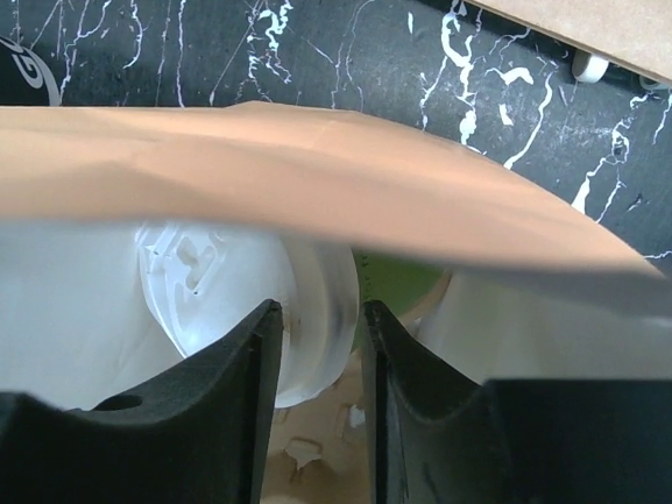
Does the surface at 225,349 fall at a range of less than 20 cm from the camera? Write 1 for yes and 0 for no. 1
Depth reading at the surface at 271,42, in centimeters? 27.3 cm
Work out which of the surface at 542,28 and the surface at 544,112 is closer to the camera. the surface at 542,28
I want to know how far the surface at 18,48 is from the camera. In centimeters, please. 27.2 cm
